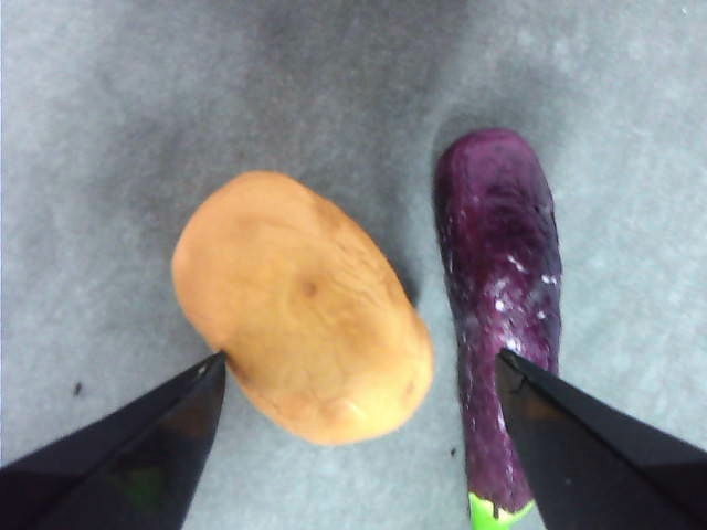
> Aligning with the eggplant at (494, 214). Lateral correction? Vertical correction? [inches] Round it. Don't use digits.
Two inches to the right, one inch up
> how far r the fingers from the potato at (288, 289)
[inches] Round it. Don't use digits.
One inch
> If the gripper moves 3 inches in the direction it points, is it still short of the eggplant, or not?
No
